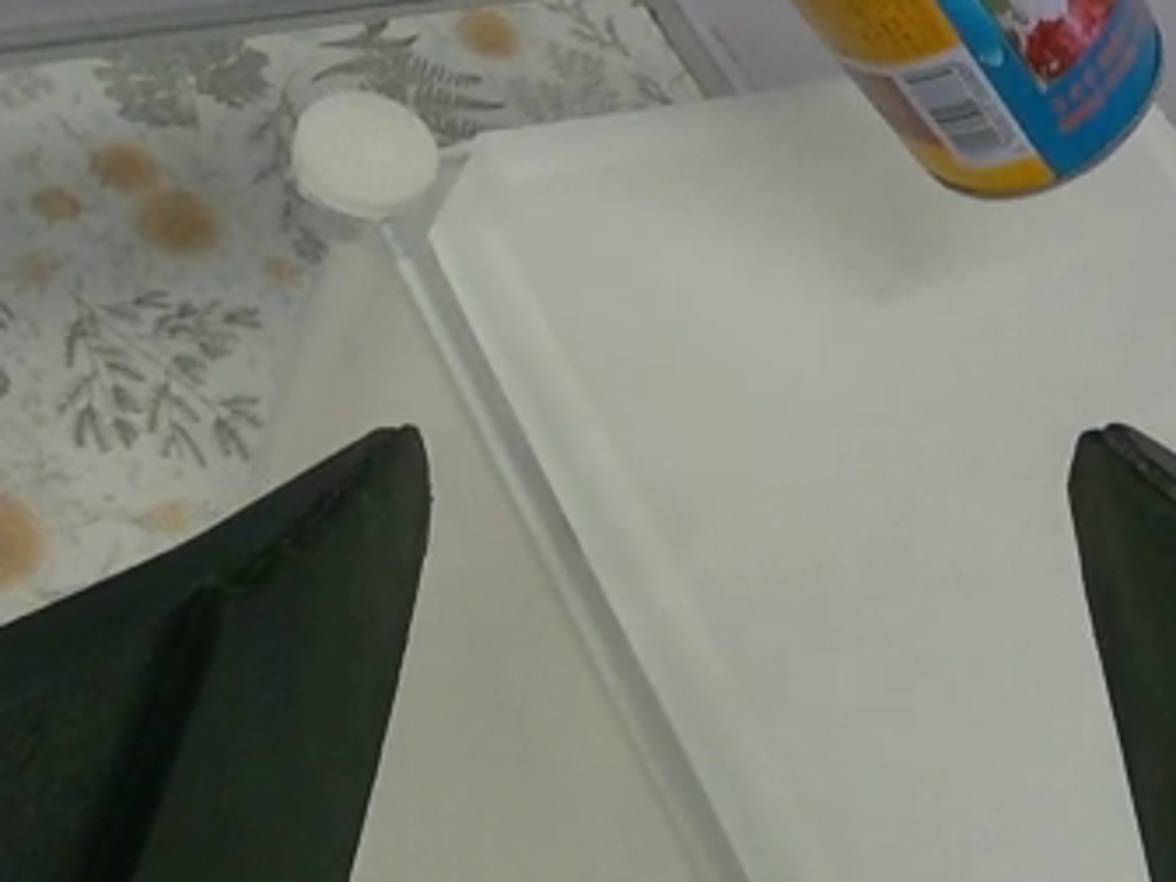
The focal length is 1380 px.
**Question:** In a per-half count of items, which half's total, left or right, does the white lid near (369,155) not add to?
**Answer:** right

**Question:** Rotating the image by a half turn, which half holds the white lid, right or left?
**Answer:** right

